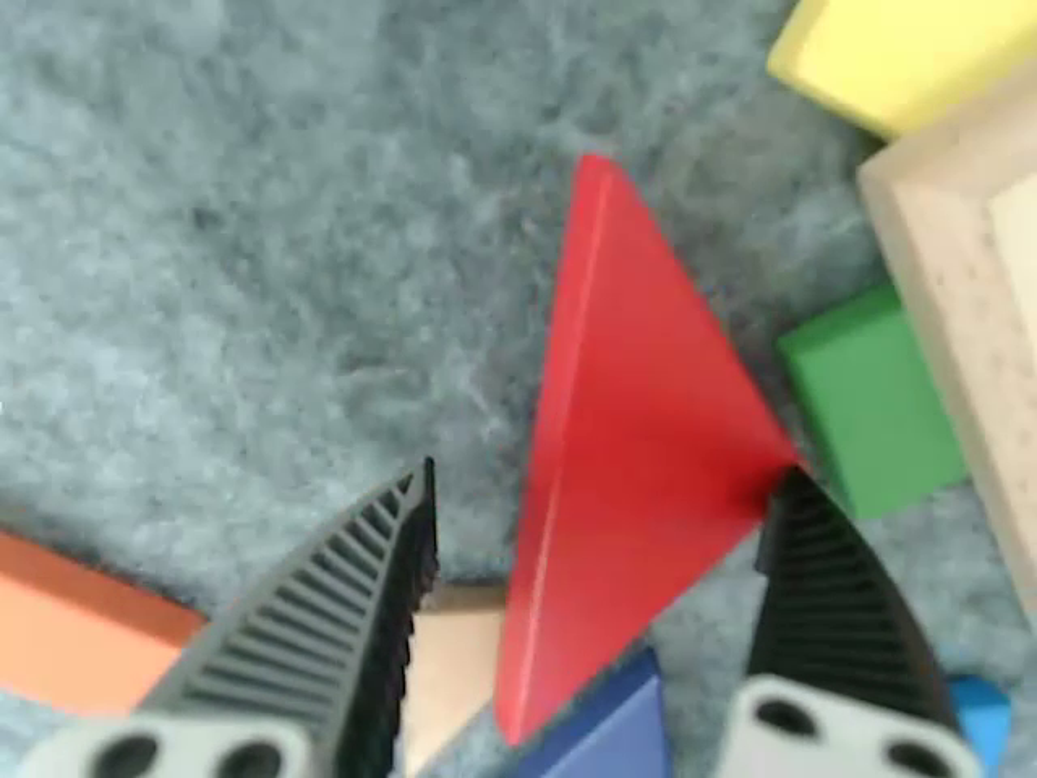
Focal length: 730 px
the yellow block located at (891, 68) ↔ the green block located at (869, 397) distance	4.5 cm.
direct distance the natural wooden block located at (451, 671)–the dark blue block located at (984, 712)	10.1 cm.
